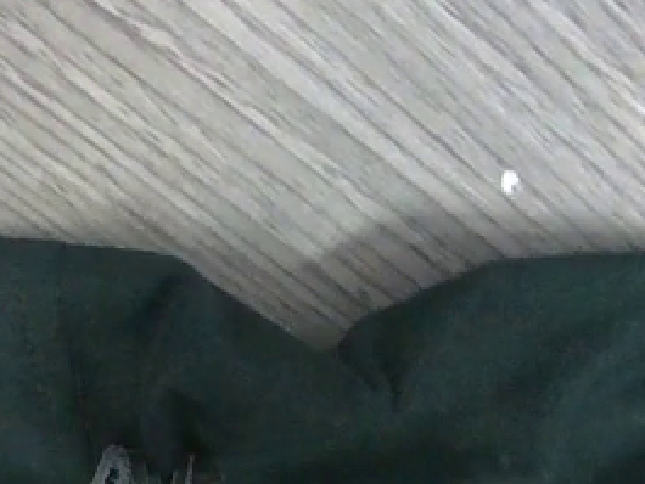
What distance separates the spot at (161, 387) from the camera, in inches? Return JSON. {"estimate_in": 5.7}
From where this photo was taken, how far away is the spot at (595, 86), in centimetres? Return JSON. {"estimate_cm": 15.7}
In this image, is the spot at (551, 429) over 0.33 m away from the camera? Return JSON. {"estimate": false}
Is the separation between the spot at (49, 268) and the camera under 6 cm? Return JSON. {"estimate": false}
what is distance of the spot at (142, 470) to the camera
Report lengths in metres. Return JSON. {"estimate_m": 0.129}
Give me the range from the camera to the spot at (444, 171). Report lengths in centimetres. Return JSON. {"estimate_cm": 15.4}
